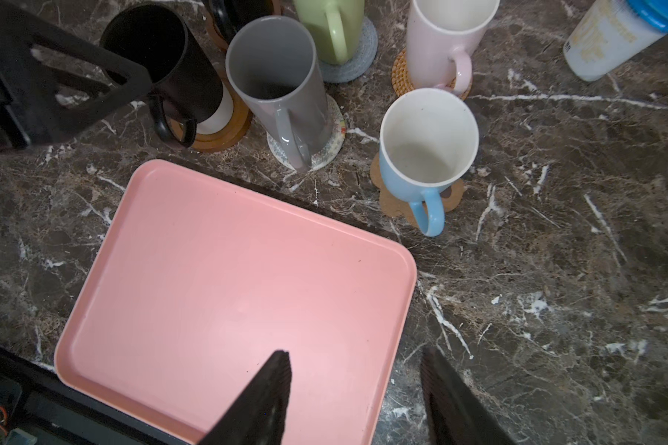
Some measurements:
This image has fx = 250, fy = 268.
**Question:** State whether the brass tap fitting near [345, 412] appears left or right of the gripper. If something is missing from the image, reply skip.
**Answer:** skip

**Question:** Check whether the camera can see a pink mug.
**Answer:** Yes.

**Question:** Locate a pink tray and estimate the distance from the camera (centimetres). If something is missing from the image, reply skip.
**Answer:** [231, 270], 31cm

